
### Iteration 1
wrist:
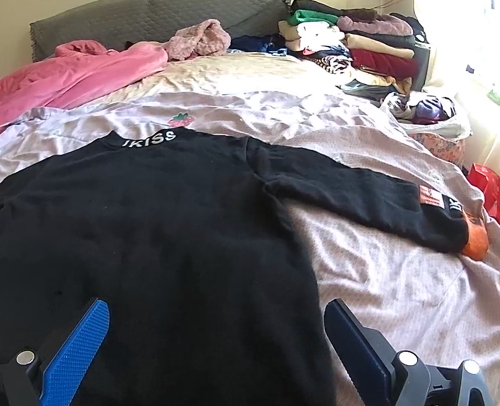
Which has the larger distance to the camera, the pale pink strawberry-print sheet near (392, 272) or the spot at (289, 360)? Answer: the pale pink strawberry-print sheet near (392, 272)
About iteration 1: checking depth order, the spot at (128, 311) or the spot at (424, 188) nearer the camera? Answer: the spot at (128, 311)

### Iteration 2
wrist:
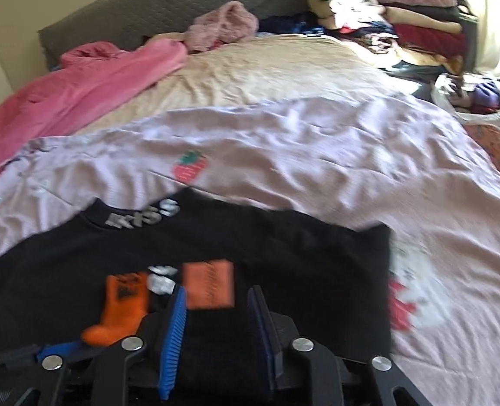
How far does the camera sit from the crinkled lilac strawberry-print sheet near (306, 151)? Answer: roughly 0.344 metres

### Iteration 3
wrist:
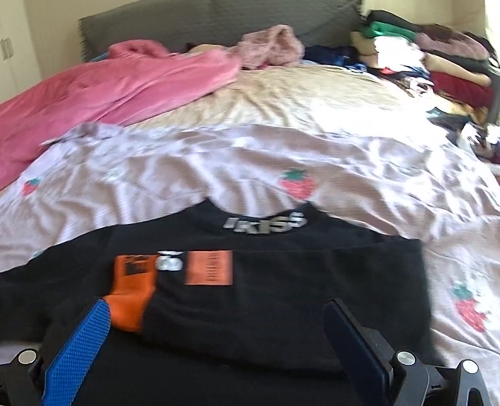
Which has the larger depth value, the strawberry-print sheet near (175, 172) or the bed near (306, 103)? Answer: the bed

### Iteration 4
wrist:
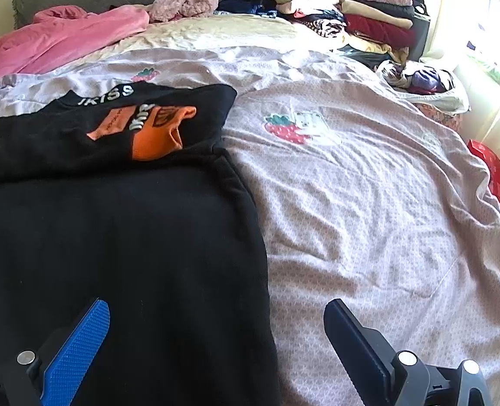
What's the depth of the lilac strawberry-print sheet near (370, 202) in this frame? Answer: roughly 0.232 metres
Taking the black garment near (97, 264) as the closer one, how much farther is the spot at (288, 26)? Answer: roughly 0.890 metres

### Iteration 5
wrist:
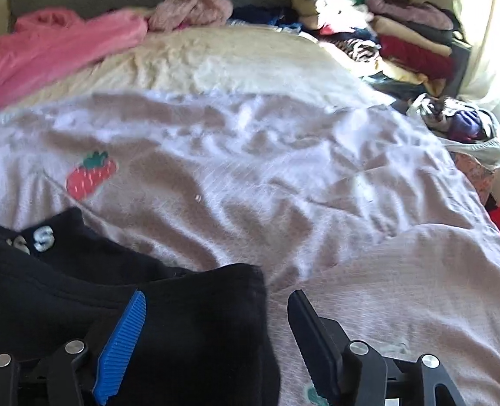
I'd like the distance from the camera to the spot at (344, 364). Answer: roughly 0.065 metres
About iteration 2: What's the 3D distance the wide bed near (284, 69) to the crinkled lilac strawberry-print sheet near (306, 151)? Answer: roughly 0.567 metres
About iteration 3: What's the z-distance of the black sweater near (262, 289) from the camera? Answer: roughly 0.251 metres

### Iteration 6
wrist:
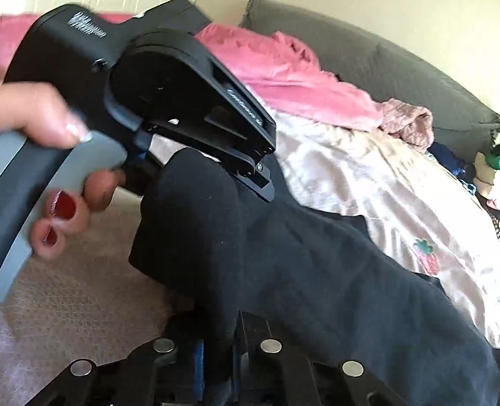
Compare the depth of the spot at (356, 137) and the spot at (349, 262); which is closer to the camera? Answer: the spot at (349, 262)
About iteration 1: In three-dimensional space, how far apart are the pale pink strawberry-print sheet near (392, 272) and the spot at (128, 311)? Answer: roughly 0.254 metres
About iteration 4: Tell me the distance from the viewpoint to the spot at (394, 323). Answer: roughly 0.147 metres
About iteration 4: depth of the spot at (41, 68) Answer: roughly 0.620 metres
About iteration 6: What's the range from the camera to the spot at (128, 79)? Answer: roughly 0.078 metres
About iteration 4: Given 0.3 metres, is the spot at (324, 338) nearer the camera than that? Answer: yes
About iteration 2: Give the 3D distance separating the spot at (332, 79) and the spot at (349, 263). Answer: roughly 0.618 metres
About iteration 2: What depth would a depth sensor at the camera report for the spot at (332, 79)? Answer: roughly 0.658 metres
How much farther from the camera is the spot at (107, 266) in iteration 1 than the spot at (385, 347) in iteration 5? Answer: 0.078 metres
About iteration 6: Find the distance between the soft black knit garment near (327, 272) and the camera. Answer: roughly 0.182 metres
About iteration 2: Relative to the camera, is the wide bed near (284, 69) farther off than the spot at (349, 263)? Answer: yes
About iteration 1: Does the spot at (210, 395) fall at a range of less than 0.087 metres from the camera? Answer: no
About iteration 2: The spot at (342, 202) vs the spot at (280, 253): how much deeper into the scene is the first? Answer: roughly 0.041 metres
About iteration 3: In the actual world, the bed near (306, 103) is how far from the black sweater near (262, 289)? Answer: roughly 0.685 metres
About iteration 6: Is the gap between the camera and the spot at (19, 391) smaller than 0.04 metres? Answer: no
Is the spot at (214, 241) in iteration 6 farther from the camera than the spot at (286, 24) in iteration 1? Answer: no
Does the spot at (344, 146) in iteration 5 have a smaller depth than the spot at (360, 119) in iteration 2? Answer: yes
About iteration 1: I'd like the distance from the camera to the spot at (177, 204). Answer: roughly 0.303 metres
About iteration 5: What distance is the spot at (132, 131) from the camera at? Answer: roughly 0.286 metres
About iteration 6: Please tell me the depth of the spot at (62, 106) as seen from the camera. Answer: roughly 0.072 metres
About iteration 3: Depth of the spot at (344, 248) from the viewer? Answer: roughly 0.288 metres
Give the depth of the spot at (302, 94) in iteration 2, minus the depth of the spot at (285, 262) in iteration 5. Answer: 0.415 metres
